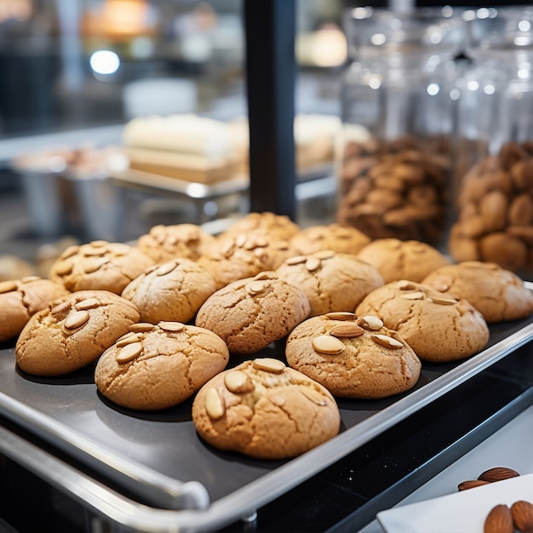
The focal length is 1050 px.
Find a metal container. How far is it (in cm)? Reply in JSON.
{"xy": [47, 191], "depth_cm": 138.7}
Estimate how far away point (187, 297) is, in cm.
63.0
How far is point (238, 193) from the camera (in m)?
0.996
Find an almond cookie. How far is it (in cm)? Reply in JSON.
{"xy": [266, 410], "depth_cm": 53.8}
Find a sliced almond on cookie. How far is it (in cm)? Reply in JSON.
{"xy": [327, 345], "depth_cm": 57.8}
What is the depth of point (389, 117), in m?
0.866
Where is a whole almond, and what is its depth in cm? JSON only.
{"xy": [497, 474], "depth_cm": 58.1}
